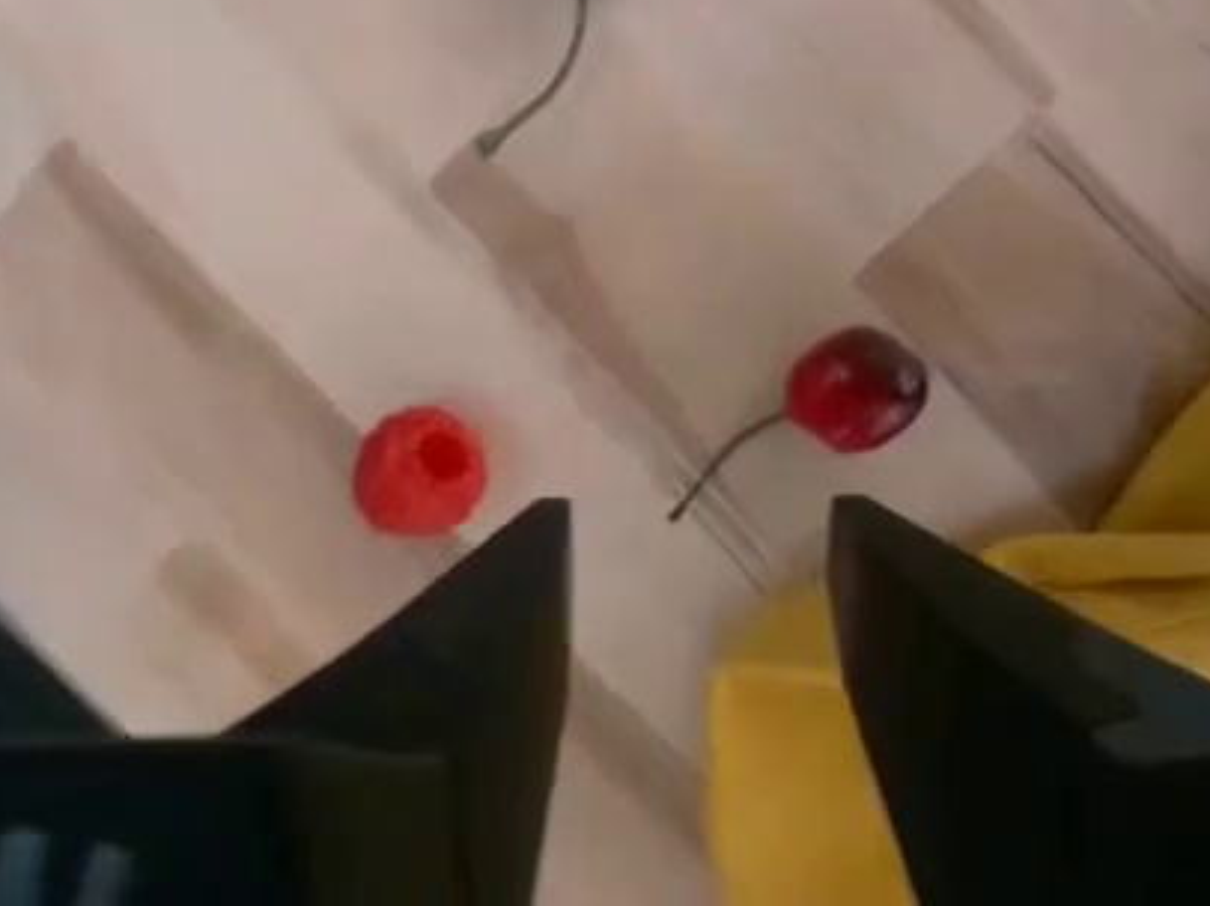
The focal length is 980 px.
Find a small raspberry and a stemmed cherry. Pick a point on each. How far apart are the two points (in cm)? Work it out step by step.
Small raspberry: at (421, 466), depth ~ 16.7 cm
Stemmed cherry: at (847, 391), depth ~ 15.2 cm
Difference across the image ~ 7.1 cm
Depth difference = 16.7 - 15.2 = 1.5 cm
Straight-line distance = sqrt(difference across the image**2 + depth difference**2) = sqrt(7.1**2 + 1.5**2) = 7.3 cm
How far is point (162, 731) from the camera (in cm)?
21.2
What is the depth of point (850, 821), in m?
0.17
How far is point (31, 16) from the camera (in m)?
0.18
